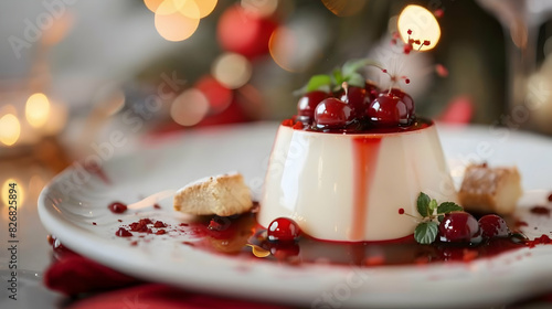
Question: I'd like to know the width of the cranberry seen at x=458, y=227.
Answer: 1.4cm

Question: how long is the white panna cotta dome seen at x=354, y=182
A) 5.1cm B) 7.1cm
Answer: B

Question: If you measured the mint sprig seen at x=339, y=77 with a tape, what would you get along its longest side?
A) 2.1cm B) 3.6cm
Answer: B

